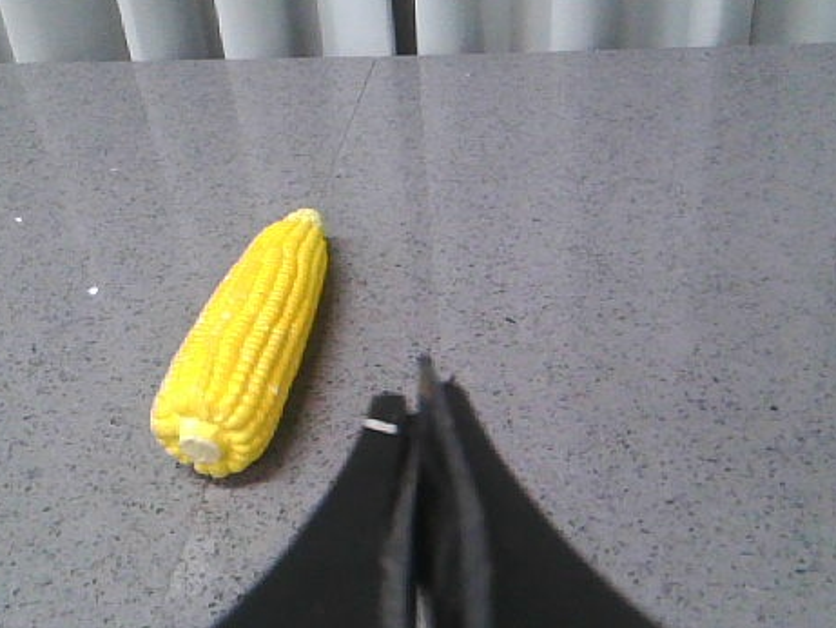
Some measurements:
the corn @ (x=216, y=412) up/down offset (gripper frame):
down 12.5 cm
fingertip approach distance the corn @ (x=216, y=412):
20.4 cm
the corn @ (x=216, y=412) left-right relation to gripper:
left
